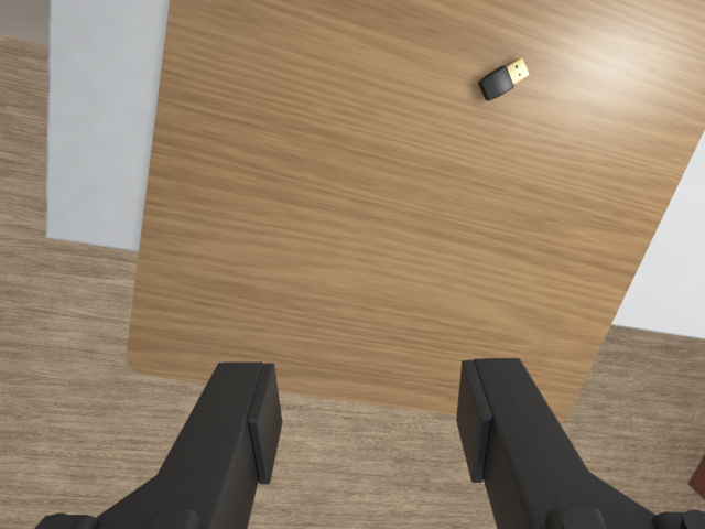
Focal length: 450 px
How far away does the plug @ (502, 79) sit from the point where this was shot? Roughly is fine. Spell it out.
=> eleven inches
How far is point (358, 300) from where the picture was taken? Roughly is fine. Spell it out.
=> thirteen inches
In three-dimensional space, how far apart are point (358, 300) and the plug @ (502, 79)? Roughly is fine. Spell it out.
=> seven inches
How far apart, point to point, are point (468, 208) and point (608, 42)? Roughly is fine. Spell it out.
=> five inches
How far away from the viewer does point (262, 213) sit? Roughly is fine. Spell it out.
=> twelve inches
